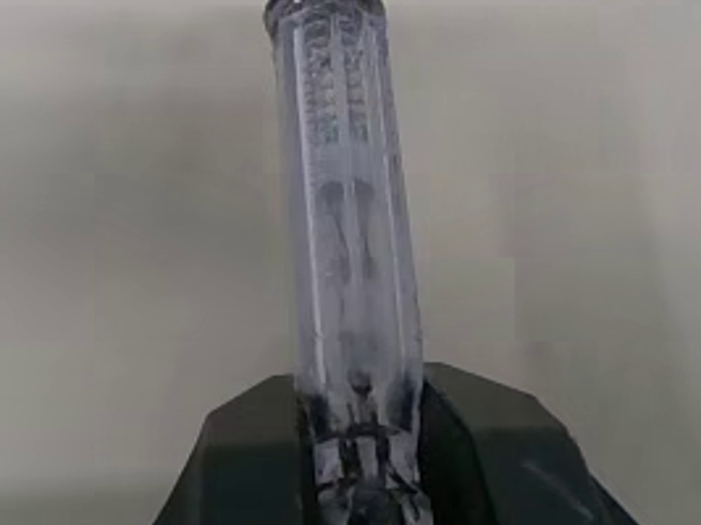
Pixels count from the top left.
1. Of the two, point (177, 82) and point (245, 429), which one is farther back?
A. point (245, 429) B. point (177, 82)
B
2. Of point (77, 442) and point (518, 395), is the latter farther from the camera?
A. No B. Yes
A
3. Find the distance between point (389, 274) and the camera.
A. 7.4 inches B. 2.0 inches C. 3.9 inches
C
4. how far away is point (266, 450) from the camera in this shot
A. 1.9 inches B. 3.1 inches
B
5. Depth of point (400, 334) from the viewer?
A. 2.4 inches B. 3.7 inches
B
